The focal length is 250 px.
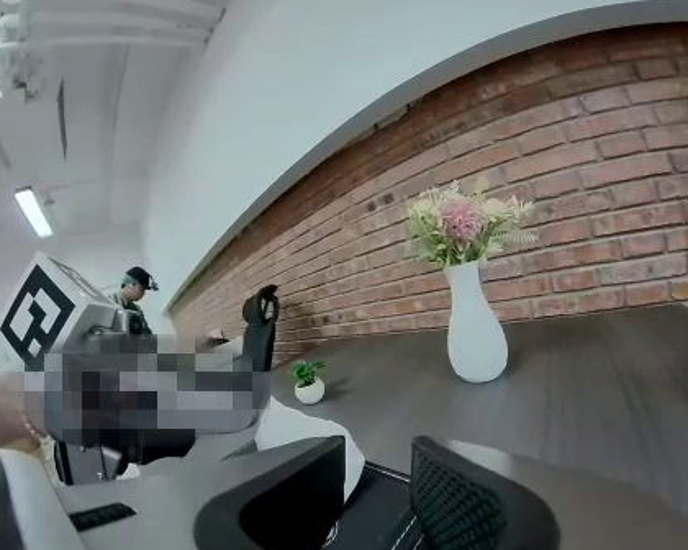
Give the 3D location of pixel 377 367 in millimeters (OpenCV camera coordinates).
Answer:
(80, 227, 573)

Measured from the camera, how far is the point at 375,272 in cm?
86.0

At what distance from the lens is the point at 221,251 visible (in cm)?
172.5

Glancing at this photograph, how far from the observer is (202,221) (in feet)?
5.126

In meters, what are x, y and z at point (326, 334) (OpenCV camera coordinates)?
(-0.081, 0.268, 1.095)

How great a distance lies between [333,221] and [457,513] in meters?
0.956

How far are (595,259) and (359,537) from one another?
69.2 cm

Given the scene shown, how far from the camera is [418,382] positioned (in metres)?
0.429

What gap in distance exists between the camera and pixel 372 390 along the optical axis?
0.458 m

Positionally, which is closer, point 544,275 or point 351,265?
point 544,275

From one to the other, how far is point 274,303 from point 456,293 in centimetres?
89.4

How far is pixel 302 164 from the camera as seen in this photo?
886 mm

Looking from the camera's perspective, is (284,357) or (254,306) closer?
(254,306)

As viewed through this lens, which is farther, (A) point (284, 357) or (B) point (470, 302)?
(A) point (284, 357)

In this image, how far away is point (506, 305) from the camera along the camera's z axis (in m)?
0.572

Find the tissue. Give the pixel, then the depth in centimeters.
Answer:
(289, 423), 17.3 centimeters

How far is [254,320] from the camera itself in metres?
1.080
